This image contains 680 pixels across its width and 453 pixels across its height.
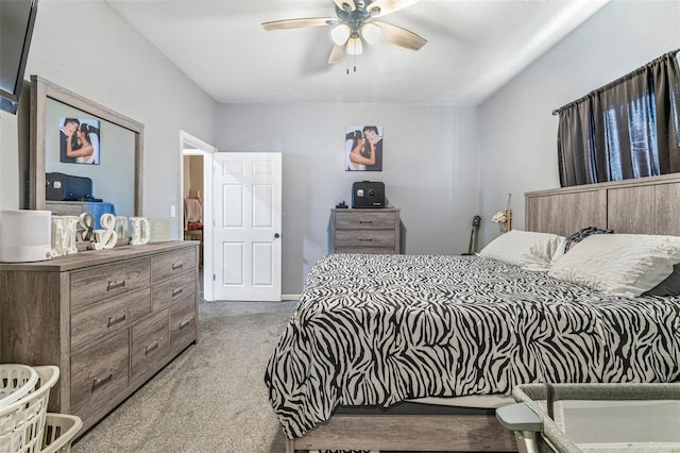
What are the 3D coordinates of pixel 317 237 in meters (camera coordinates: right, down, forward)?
(-0.31, 0.15, 4.39)

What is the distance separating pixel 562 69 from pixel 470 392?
2.78 m

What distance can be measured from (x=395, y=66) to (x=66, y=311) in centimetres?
316

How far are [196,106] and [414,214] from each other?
2972 millimetres

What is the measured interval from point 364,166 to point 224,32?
7.40 ft

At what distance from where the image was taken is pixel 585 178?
2391mm

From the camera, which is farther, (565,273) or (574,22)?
(574,22)

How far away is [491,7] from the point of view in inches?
90.2

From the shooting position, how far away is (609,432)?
1104 millimetres

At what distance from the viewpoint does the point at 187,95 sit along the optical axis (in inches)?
137

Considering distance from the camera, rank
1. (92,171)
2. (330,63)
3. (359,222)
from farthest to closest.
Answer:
(359,222) > (330,63) > (92,171)

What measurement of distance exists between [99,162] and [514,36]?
3298 mm

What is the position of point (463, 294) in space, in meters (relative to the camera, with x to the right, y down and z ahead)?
(0.57, 0.31, 1.51)

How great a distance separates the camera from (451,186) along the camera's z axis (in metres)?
4.37

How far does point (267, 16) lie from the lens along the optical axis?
242 cm

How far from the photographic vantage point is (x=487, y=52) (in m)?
2.93

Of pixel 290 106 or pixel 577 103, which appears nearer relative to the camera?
pixel 577 103

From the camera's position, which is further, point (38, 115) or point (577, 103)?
point (577, 103)

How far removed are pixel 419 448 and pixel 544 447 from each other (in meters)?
0.59

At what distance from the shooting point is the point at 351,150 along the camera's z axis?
4.33m

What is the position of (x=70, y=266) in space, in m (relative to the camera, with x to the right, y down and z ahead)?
(-1.20, 0.18, 1.46)

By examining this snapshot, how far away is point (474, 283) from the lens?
175 cm

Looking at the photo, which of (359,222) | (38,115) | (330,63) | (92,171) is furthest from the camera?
(359,222)
